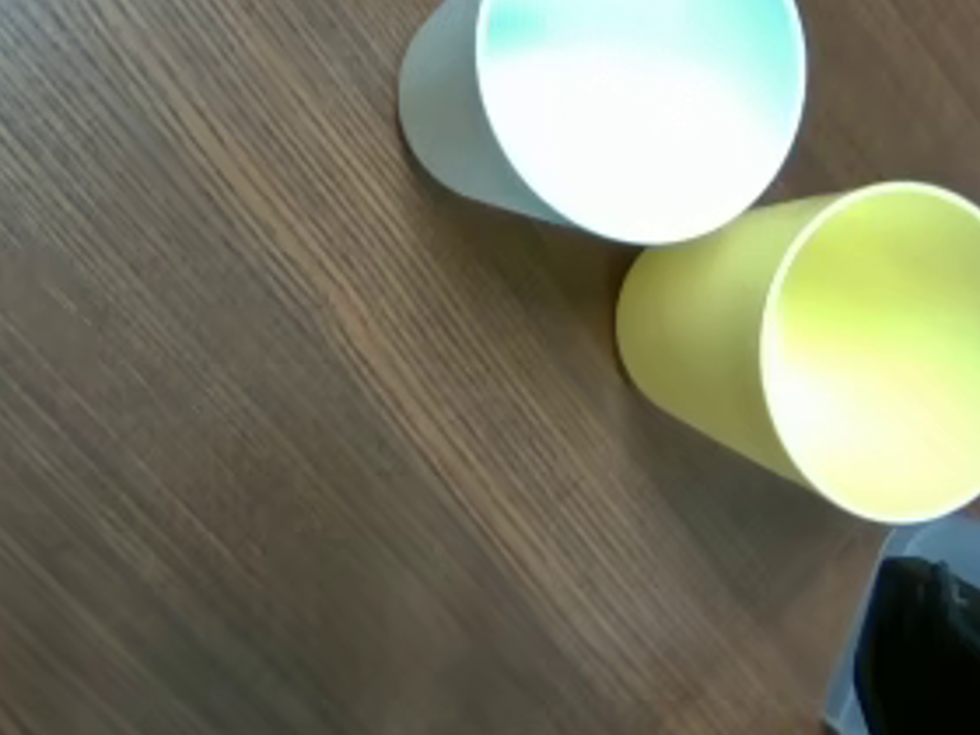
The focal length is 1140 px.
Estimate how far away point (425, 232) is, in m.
0.313
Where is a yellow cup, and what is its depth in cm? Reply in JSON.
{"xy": [831, 330], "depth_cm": 31.0}
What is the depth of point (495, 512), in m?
0.317
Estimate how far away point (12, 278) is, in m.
0.285
